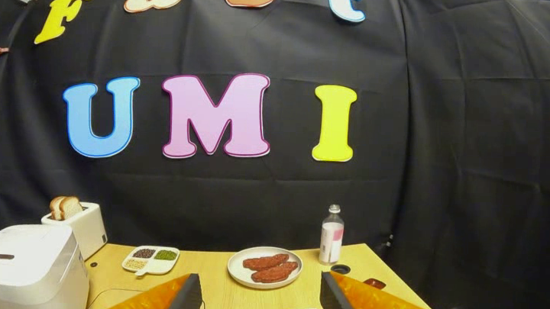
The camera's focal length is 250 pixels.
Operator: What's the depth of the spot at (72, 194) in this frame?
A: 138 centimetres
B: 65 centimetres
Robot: B
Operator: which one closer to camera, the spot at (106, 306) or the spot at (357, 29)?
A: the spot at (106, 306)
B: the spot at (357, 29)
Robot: A
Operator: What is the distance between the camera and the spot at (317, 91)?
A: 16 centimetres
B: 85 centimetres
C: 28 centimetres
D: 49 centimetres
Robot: B
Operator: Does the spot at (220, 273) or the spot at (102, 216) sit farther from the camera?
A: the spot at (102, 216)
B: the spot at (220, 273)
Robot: A
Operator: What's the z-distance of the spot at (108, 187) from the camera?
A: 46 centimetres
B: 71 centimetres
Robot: B
